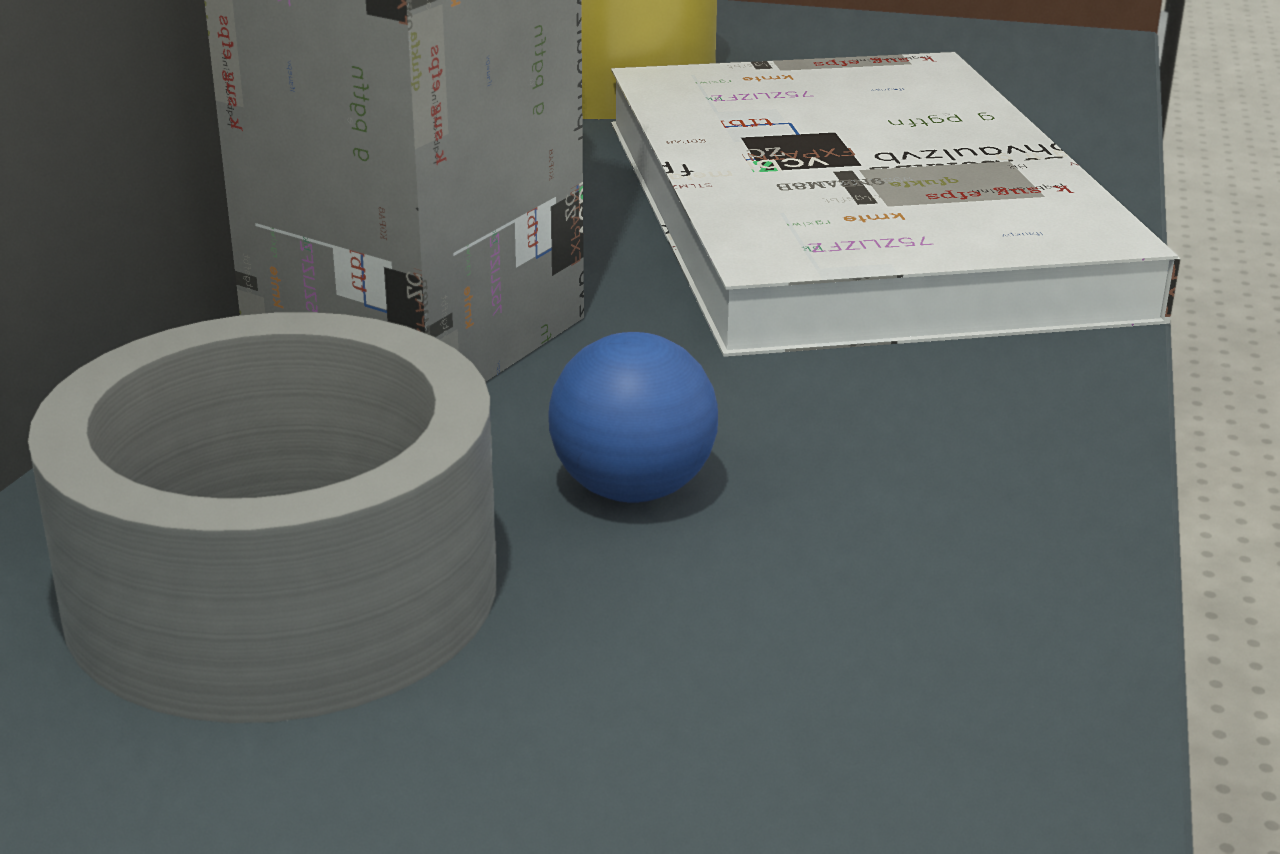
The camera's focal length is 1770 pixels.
Which sits closer to the camera, the book seen at (878, 206) or the ball seen at (633, 417), in this frame?
A. the book B. the ball
B

What distance separates the spot at pixel (136, 663) from the camera?
A. 372 mm B. 577 mm C. 240 mm
A

Nearer to camera: the spot at pixel (452, 562), or the spot at pixel (707, 60)?
A. the spot at pixel (707, 60) B. the spot at pixel (452, 562)
B

I want to know how far the ball seen at (633, 417) is from the book seen at (878, 206).
A. 91 mm B. 176 mm C. 656 mm D. 340 mm
B

